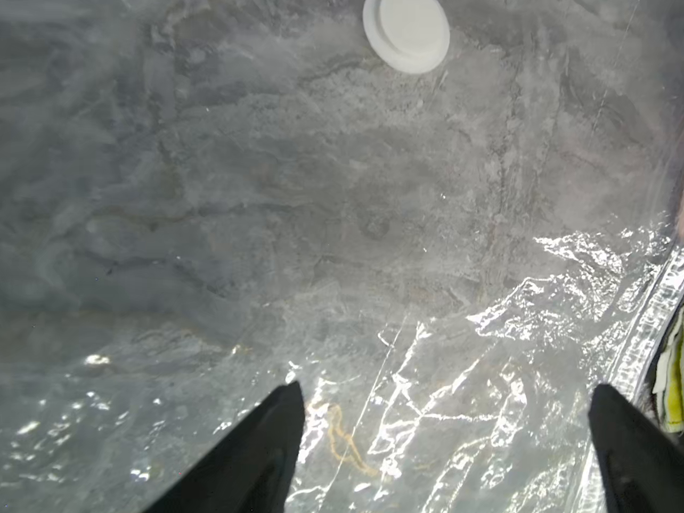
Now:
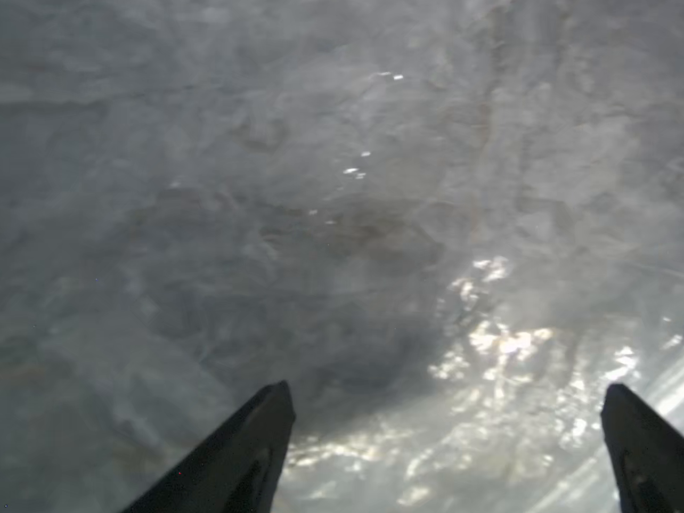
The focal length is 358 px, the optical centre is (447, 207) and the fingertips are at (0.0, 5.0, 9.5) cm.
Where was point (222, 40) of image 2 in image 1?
[363, 178]
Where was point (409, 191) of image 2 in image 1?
[446, 269]
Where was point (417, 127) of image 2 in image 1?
[454, 232]
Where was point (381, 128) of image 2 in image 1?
[436, 231]
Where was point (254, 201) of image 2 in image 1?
[366, 266]
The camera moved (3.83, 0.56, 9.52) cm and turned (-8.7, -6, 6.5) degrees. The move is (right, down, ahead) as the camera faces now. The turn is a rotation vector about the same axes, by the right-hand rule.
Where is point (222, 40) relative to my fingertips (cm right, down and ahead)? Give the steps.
Match in image 1: (363, 178)
Lens distortion: small
Corrected for the turn = (363, 178) rotated by (8.7, 6, -6.5) degrees = (395, 131)
Parallax in x = 395 − 222 = 173 px
Pixels from centre = 395 − 447 = -52 px
Depth = (focal length × move right − pixels from centre × move ahead) ÷ parallax = (358 × 3.83 − (-52) × 9.52) ÷ 173 = (1371.14 − (-495.04)) ÷ 173 = 1866.18 ÷ 173 = 10.8 cm
Right of the camera ≈ -6.8 cm
Down from the camera ≈ -4.7 cm
From the fingertips = (right, down, depth) − fingertips = (-6.8, -4.7, 10.8) − (0.0, 5.0, 9.5) = (-6.8, -9.7, 1.3) cm
If I closed now, would that point be between the fingertips? no
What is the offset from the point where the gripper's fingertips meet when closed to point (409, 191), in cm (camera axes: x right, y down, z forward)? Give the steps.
Match in image 1: (446, 269)
Lens distortion: small
Corrected for the turn = (446, 269) rotated by (8.7, 6, -6.5) degrees = (487, 212)
Parallax in x = 487 − 409 = 78 px
Pixels from centre = 487 − 447 = 40 px
Depth = (focal length × move right − pixels from centre × move ahead) ÷ parallax = (358 × 3.83 − 40 × 9.52) ÷ 78 = (1371.14 − 380.8) ÷ 78 = 990.34 ÷ 78 = 12.7 cm
Right of the camera = (x − centre x) × depth ÷ focal length = (409 − 447) × 12.7 ÷ 358 = -1.3 cm
Down from the camera = (y − centre y) × depth ÷ focal length = (191 − 207) × 12.7 ÷ 358 = -0.6 cm
From the fingertips = (right, down, depth) − fingertips = (-1.3, -0.6, 12.7) − (0.0, 5.0, 9.5) = (-1.3, -5.6, 3.2) cm
If I closed now, would that point be between the fingertips? no
